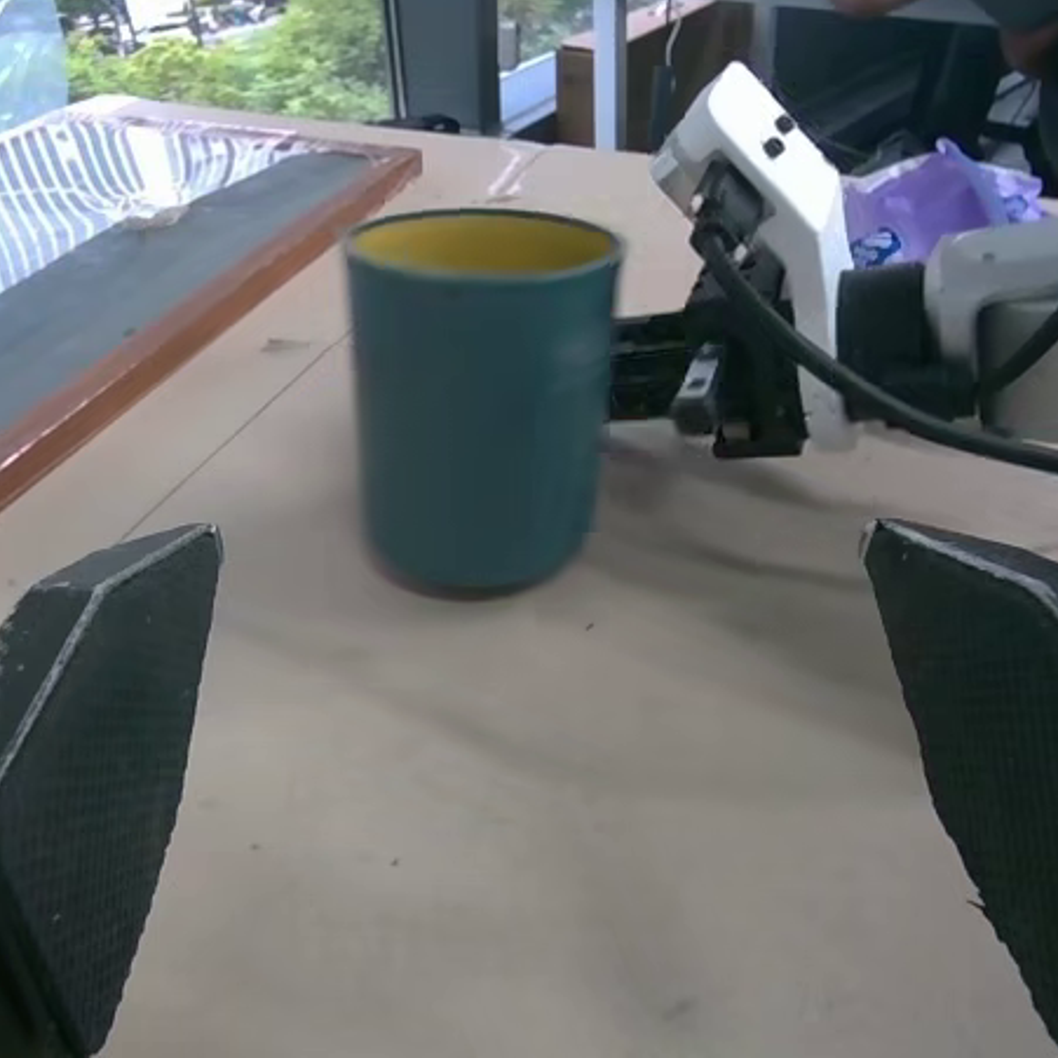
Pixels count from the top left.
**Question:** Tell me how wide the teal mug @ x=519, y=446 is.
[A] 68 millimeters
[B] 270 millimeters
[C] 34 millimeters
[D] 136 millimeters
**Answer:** A

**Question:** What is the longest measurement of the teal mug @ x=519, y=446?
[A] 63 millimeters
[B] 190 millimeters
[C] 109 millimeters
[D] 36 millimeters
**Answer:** C

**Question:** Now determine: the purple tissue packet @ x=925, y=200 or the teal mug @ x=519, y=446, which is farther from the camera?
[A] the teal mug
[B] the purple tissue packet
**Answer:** B

